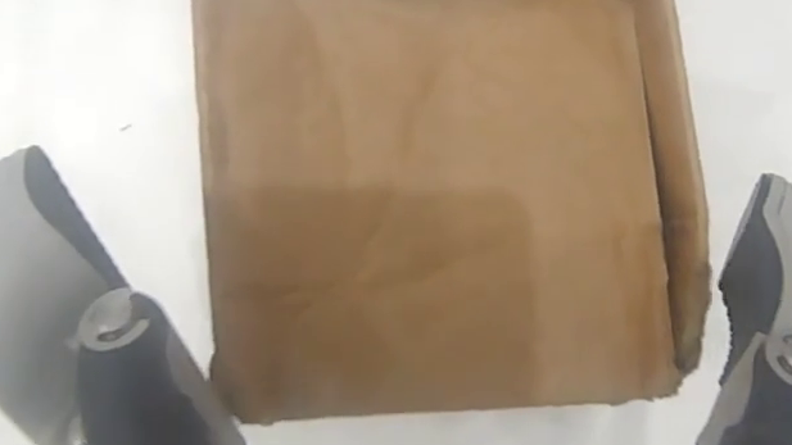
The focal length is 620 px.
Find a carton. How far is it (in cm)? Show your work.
Location: (433, 172)
Opposite edges: (202, 189), (698, 161)
Span in pixels = sqrt((698 - 202)**2 + (189 - 161)**2) = 497 px
Real span ~ 8.6 cm
Depth = focal length * real span / span in pixels = 620 * 8.6 / 497 = 10.7 cm
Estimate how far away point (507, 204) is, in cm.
10.7
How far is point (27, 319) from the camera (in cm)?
7.5
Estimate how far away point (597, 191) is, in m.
0.11
